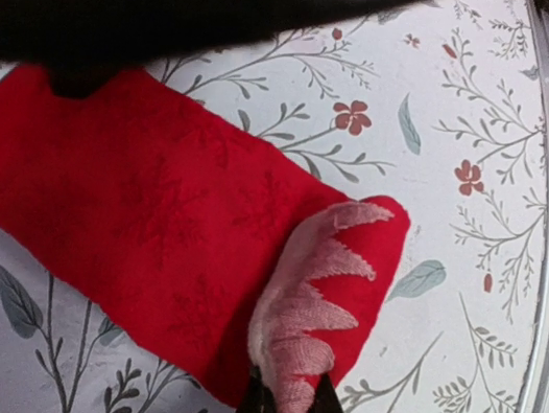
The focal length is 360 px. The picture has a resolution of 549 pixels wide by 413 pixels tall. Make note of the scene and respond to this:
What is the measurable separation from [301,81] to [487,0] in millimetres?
189

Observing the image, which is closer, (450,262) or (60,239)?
(60,239)

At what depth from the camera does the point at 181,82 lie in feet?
0.448

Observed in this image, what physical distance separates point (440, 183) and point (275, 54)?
93mm

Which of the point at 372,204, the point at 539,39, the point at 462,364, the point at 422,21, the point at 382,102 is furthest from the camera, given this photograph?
the point at 539,39

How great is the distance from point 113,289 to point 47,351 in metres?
0.037

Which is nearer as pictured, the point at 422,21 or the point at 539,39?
the point at 422,21

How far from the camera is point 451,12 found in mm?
186

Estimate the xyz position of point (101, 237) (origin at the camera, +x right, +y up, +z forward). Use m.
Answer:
(-0.055, -0.010, 0.104)

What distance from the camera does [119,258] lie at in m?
0.103

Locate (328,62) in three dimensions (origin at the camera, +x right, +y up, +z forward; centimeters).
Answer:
(2.4, 6.6, 15.2)

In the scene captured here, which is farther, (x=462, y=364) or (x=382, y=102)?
(x=382, y=102)

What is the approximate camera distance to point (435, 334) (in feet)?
0.408

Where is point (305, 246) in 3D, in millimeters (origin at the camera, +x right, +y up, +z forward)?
(8, -11, 98)

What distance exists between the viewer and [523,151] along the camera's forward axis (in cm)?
16.2

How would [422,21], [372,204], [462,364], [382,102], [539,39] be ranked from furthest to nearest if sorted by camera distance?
[539,39] > [422,21] > [382,102] > [462,364] > [372,204]

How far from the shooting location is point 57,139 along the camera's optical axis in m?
0.111

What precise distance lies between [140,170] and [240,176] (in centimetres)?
3.4

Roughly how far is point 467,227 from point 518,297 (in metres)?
0.045

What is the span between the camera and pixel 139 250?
105 mm

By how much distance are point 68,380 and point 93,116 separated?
0.093 meters

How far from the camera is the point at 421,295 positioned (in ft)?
0.420

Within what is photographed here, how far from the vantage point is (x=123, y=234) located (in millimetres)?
105
